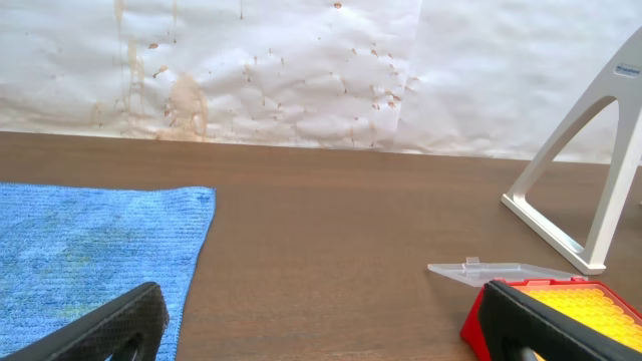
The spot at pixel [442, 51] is 195 millimetres above the work surface.
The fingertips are 171 millimetres off the work surface.
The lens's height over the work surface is 249 millimetres.
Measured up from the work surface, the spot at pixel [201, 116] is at 45 millimetres.
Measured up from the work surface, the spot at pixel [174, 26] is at 188 millimetres.
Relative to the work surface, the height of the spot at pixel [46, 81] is 87 millimetres.
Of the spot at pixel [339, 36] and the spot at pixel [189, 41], the spot at pixel [189, 41] is lower.
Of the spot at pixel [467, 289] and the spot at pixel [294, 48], the spot at pixel [467, 289] is lower.
